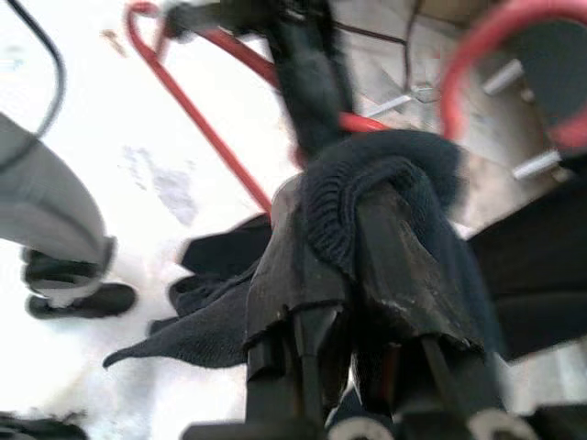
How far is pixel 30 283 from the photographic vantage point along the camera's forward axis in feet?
1.428

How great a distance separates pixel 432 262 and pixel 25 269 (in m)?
0.500

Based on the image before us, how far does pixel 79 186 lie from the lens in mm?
374

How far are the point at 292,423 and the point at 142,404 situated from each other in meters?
0.748

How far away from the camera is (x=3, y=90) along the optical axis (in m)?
0.794

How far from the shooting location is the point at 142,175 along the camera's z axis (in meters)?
0.852

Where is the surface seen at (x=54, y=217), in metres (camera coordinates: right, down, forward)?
(-0.223, 0.003, 0.343)

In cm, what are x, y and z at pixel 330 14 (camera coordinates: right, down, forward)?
(1.6, -8.8, 16.2)

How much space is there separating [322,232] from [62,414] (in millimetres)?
785

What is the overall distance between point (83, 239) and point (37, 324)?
1.346 ft

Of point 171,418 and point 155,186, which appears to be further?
point 155,186

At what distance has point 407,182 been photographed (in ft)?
0.270

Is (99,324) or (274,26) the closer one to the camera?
(274,26)

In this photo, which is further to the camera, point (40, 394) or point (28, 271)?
point (40, 394)

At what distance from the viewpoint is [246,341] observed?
6.7cm

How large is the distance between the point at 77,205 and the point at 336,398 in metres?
0.377

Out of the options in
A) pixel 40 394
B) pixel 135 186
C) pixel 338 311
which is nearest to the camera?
pixel 338 311

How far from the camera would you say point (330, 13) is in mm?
162

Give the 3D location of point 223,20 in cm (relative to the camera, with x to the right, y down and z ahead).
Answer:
(-3.1, -8.4, 16.0)

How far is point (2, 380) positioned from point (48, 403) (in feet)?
0.278

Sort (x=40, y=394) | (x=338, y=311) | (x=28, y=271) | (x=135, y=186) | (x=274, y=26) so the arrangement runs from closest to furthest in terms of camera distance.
(x=338, y=311), (x=274, y=26), (x=28, y=271), (x=40, y=394), (x=135, y=186)

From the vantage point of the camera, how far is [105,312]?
66.9 centimetres

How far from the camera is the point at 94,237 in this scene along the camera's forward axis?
1.345 feet
